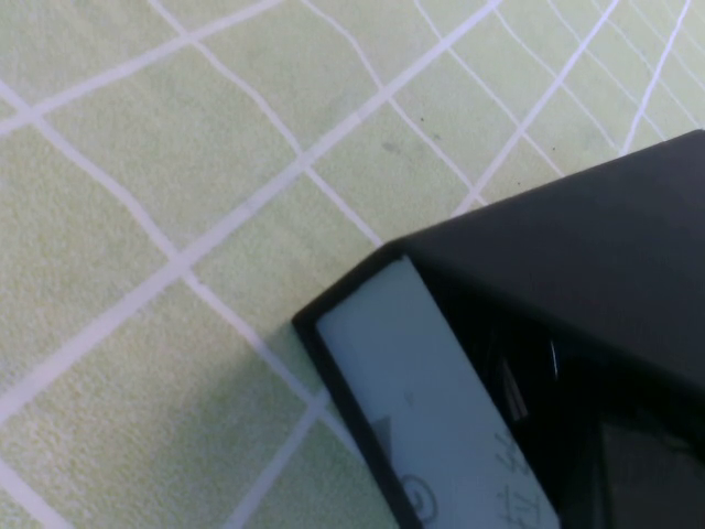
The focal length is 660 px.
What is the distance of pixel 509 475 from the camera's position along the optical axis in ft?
0.365

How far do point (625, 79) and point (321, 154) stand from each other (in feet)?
0.668

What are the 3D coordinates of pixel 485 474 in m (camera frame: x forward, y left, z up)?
(0.114, -0.023, -0.034)

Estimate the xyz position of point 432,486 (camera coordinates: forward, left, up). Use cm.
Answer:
(12.3, -1.6, -3.9)

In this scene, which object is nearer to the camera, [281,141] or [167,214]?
[167,214]

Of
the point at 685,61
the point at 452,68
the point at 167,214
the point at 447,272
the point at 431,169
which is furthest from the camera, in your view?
the point at 685,61

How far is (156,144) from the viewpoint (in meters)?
0.139

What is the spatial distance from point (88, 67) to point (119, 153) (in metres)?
0.022

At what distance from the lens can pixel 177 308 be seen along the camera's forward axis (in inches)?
4.99

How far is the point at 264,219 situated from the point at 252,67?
0.144 feet

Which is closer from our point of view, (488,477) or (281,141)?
(488,477)

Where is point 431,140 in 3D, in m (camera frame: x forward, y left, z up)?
(0.200, -0.025, 0.040)

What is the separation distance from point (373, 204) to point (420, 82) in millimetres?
58

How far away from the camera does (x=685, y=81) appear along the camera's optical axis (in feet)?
1.166

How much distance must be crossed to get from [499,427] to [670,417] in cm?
2.8

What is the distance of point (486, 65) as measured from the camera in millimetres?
239

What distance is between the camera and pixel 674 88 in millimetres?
340

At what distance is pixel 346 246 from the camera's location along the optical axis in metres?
0.160

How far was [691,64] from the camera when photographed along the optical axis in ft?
1.235

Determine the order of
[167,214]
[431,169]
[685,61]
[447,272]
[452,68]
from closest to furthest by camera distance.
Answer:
[447,272] < [167,214] < [431,169] < [452,68] < [685,61]

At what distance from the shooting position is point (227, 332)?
0.428 feet

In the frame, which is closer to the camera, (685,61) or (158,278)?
(158,278)

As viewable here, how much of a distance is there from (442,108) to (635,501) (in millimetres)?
159
